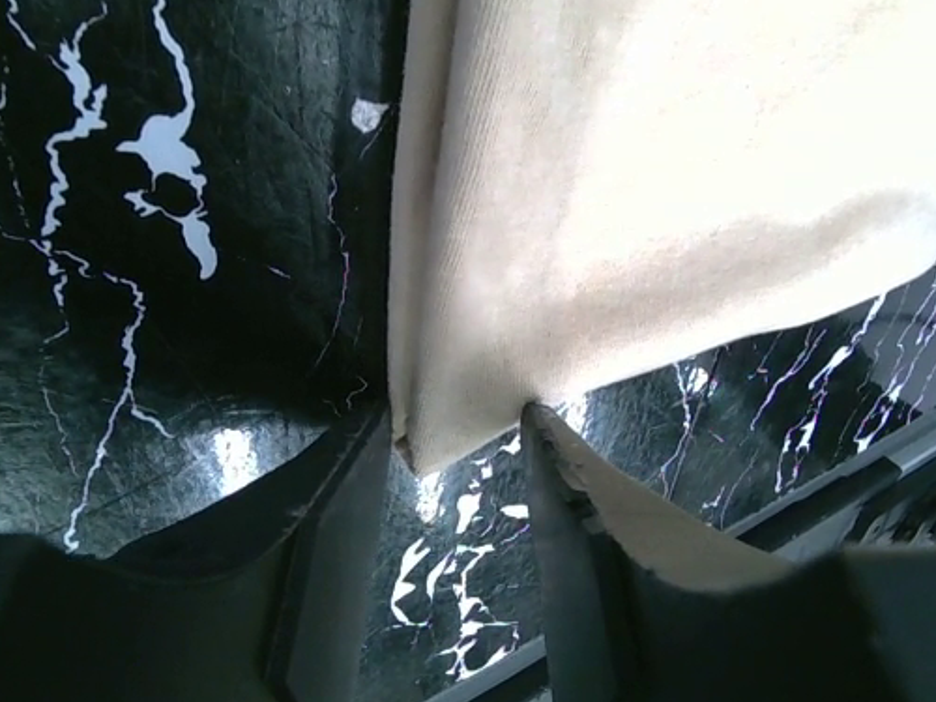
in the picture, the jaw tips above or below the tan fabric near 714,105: below
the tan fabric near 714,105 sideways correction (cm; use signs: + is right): 5.5
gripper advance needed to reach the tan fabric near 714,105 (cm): 5.2
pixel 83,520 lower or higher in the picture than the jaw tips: lower
